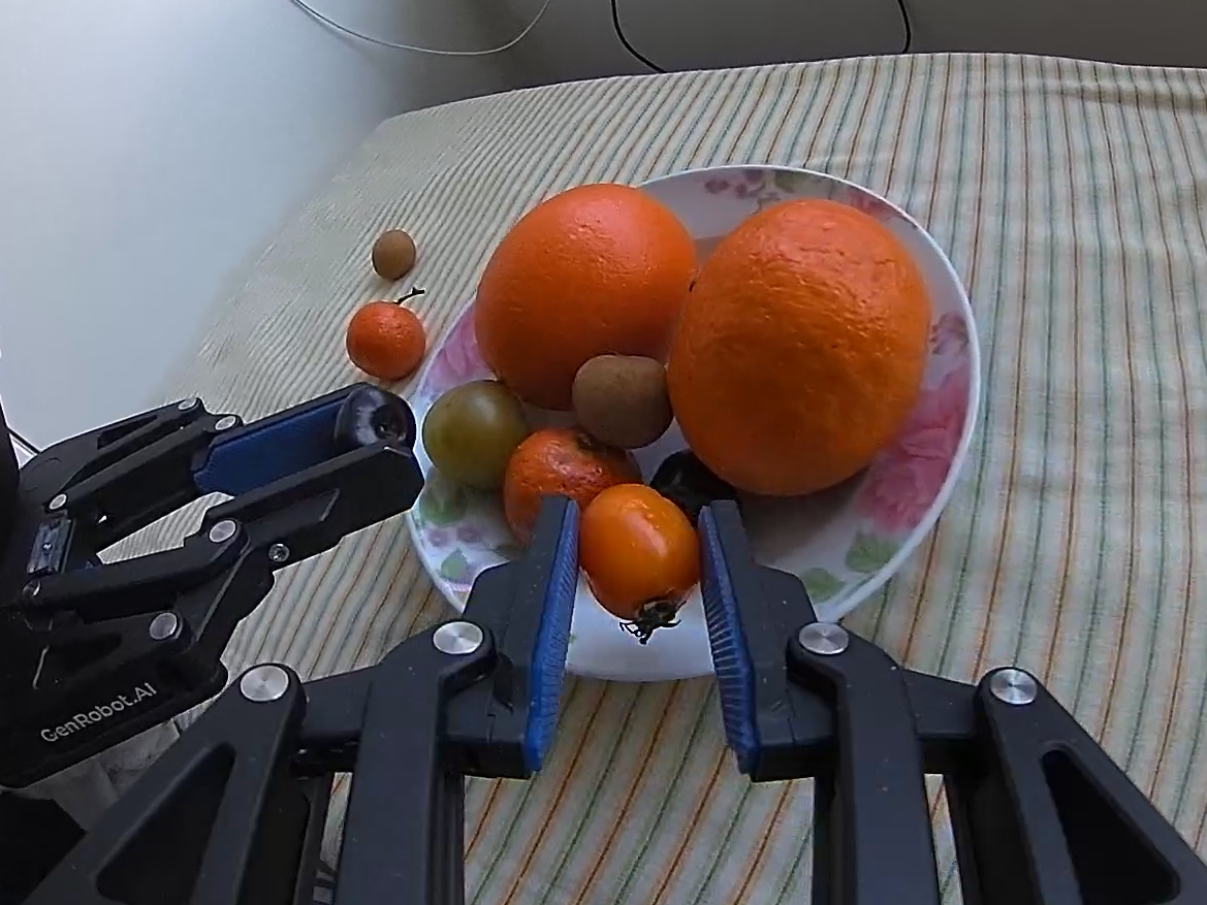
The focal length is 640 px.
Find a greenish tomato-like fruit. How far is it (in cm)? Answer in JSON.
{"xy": [473, 430], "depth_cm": 17.9}
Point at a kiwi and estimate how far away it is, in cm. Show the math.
Pixel: (621, 397)
Endpoints: (616, 355), (626, 450)
Size in pixels = √((626 - 616)² + (450 - 355)²) = 96 px
Real size ≈ 2.5 cm
Depth = focal length × real size / size in pixels = 640 × 2.5 / 96 = 16.7 cm
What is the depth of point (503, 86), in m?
0.646
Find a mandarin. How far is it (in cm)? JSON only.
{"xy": [565, 475], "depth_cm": 16.1}
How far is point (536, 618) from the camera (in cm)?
8.6
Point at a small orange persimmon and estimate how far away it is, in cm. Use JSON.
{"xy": [638, 544], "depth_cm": 11.6}
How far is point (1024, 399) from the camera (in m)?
0.159
